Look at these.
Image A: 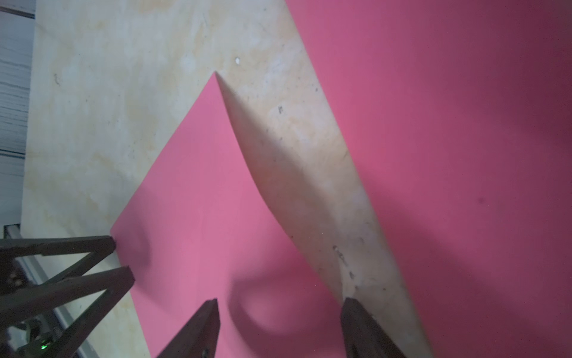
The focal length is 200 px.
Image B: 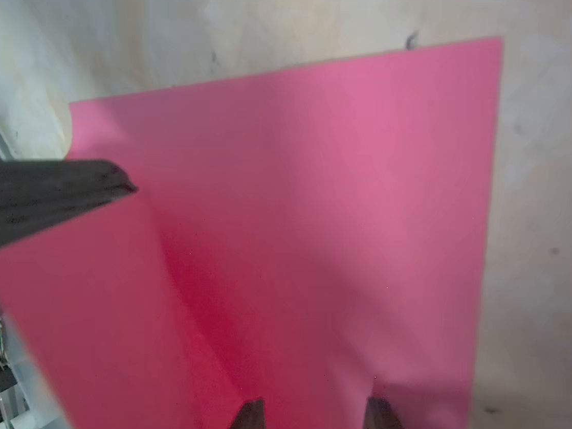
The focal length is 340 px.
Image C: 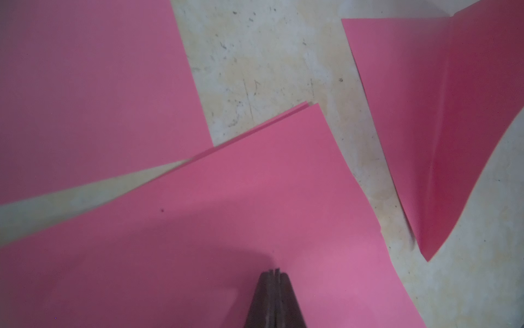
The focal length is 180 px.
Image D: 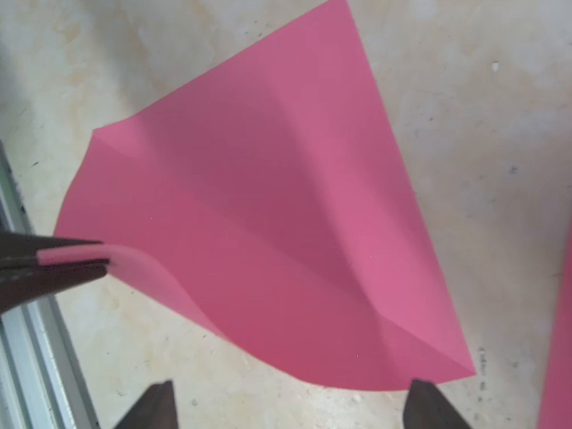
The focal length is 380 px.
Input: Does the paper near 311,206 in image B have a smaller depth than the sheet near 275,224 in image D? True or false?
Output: True.
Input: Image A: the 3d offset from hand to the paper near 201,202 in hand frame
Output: 5.5 cm left, 2.1 cm up, 5.3 cm forward.
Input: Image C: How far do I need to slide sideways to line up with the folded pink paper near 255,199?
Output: 0.5 cm left.
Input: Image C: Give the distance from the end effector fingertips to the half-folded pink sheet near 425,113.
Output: 18.5 cm.
